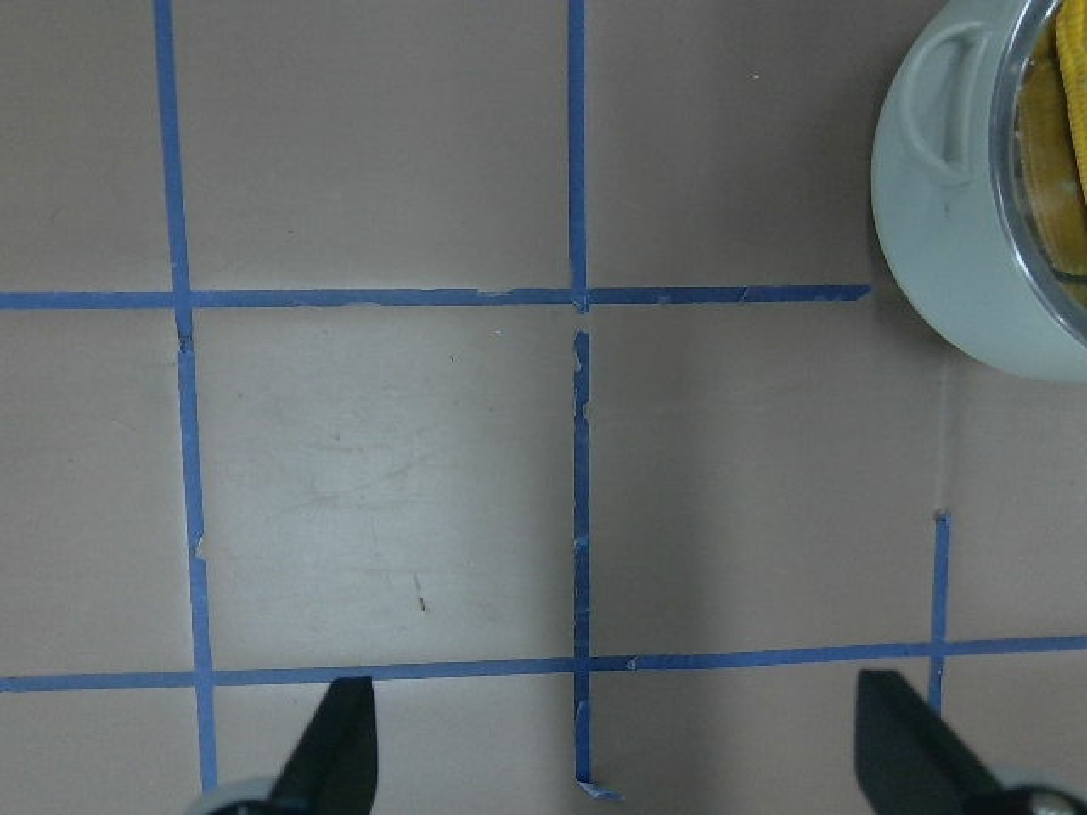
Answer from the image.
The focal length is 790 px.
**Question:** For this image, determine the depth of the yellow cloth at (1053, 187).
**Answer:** roughly 44.5 centimeters

